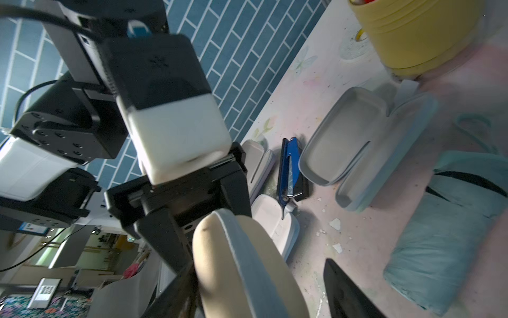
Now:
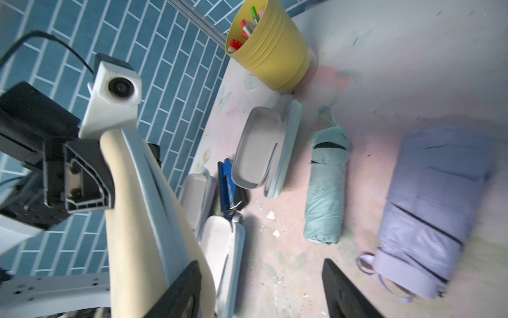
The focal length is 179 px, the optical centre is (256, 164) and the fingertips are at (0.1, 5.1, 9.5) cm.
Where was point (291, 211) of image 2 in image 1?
[366, 232]
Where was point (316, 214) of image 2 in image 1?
[418, 265]
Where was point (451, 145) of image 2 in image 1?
out of view
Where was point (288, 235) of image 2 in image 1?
[354, 257]
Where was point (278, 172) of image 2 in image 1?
[371, 186]
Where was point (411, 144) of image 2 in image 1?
out of view
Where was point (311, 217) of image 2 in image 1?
[408, 264]
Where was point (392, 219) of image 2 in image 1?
out of view
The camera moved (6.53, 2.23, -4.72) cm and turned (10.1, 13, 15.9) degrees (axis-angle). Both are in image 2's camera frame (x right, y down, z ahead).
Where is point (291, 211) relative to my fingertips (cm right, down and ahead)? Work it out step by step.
Match in image 1: (366, 232)
Lens distortion: small
Corrected for the turn = (366, 232) rotated by (-10.1, -13, -15.9) degrees = (339, 233)
Parallax in x = 339 - 291 = 48 px
Pixels from centre = 339 - 256 = 83 px
Depth = (focal length * move right - pixels from centre * move ahead) / parallax = (179 * 6.53 - 83 * (-4.72)) / 48 = (1168.87 - (-391.76)) / 48 = 1560.63 / 48 = 32.5 cm
Right of the camera ~ 6.4 cm
Down from the camera ~ 7.9 cm
Offset = (right, down, depth) - fingertips = (6.4, 7.9, 32.5) - (0.1, 5.1, 9.5) = (6.3, 2.8, 23.0) cm
Would the fingertips close on that exact spot? no
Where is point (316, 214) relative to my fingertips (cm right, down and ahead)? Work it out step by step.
Match in image 1: (418, 265)
Lens distortion: small
Corrected for the turn = (418, 265) rotated by (-10.1, -13, -15.9) degrees = (388, 247)
Parallax in x = 388 - 316 = 72 px
Pixels from centre = 388 - 256 = 132 px
Depth = (focal length * move right - pixels from centre * move ahead) / parallax = (179 * 6.53 - 132 * (-4.72)) / 72 = (1168.87 - (-623.04)) / 72 = 1791.91 / 72 = 24.9 cm
Right of the camera ~ 8.3 cm
Down from the camera ~ 6.5 cm
Offset = (right, down, depth) - fingertips = (8.3, 6.5, 24.9) - (0.1, 5.1, 9.5) = (8.2, 1.4, 15.4) cm
Would the fingertips close on that exact spot? no
